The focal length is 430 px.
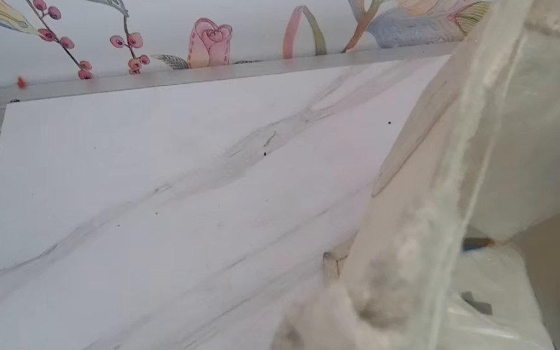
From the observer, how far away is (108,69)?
1.684ft

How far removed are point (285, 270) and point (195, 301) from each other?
78 mm

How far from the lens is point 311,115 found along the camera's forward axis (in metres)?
0.452

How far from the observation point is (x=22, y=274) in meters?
0.375

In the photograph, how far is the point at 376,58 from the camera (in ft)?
1.617

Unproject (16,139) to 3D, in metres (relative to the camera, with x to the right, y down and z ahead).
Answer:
(-0.260, -0.029, 0.455)

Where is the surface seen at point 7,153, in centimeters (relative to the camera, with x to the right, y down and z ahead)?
(-26.4, -1.6, 44.5)

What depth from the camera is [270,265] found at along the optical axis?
36.5cm

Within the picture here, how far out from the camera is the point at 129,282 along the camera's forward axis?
14.38 inches

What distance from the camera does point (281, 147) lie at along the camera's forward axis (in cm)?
43.2

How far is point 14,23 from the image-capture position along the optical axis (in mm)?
463

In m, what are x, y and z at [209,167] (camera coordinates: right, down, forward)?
(-0.067, -0.004, 0.424)

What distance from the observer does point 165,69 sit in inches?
20.39

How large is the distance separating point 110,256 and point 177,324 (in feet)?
0.284

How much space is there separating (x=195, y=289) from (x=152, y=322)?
42 mm
